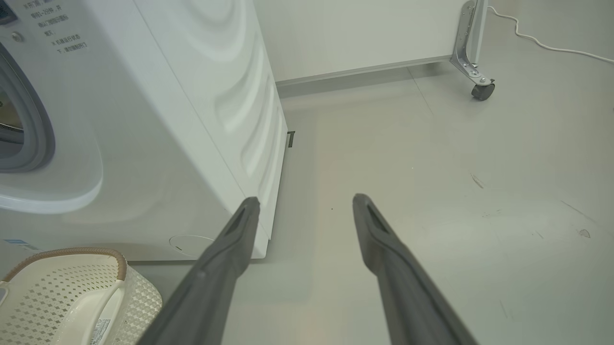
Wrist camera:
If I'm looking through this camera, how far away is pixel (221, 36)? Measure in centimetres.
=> around 33.2 centimetres
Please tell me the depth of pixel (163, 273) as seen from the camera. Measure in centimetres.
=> around 47.8 centimetres
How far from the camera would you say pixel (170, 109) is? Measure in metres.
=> around 0.225 metres
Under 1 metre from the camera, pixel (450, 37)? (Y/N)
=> Y
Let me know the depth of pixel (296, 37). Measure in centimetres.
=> around 65.1 centimetres
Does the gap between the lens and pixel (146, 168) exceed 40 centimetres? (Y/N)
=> N
